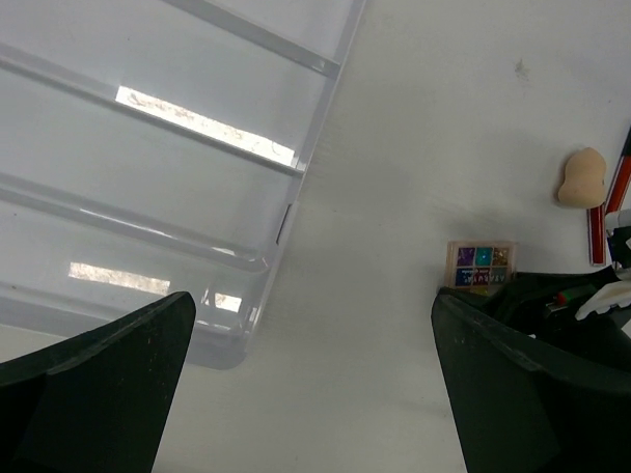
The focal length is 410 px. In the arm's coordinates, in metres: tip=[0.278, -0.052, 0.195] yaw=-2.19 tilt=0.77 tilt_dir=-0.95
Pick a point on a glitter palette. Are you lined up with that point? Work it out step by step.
Glitter palette: at (481, 266)
Spot straight below the gripper: (252, 240)
Error right in the picture ≈ 0.211 m
Error up in the picture ≈ -0.031 m
Picture right, in the arm's axes = (cos(yaw), sin(yaw)) = (cos(-2.19), sin(-2.19)) = (-0.580, -0.814)
Picture up, in the arm's axes = (-sin(yaw), cos(yaw)) = (0.814, -0.580)
Move = error right · picture right + error up · picture up = 0.211 · (-0.580, -0.814) + (-0.031) · (0.814, -0.580) = (-0.148, -0.154) m
Goal = tip + move = (0.278, -0.052) + (-0.148, -0.154) = (0.130, -0.206) m
Length of the move = √((-0.148)² + (-0.154)²) = 0.214 m
Lined up (within 0.02 m)? 0.214 ≥ 0.02, so no
